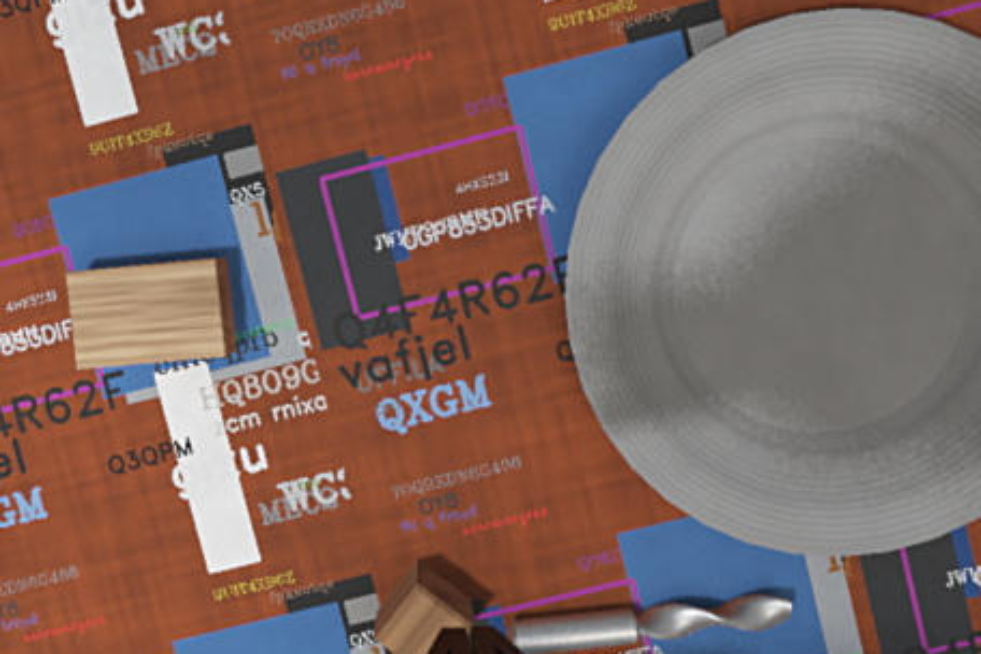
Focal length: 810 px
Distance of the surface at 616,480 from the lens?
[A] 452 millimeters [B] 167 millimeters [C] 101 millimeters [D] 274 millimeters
[D] 274 millimeters
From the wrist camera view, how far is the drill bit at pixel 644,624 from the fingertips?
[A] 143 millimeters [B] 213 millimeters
[A] 143 millimeters
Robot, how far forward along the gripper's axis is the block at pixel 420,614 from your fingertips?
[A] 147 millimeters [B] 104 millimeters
[B] 104 millimeters
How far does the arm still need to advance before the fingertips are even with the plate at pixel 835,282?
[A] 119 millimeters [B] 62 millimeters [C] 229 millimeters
[A] 119 millimeters
